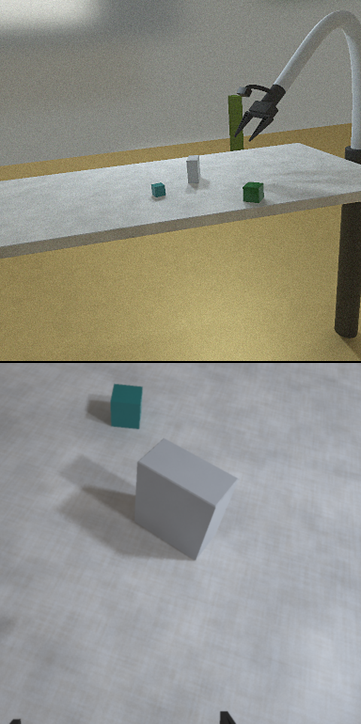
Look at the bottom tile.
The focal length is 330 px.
Sighting down the gripper, is the cube at 126,406 within 2in of that line? (yes/no)
No.
Sighting down the gripper, is the box at 181,497 within 1in of that line? (yes/no)
No.
How far to go forward till I'm level with the box at 181,497 in inches? Tell me briefly.
5.5in or so.
Tell me whether the jaws would still fall short of the cube at 126,406 once pushed 5in along their axis. (yes/no)
Yes.
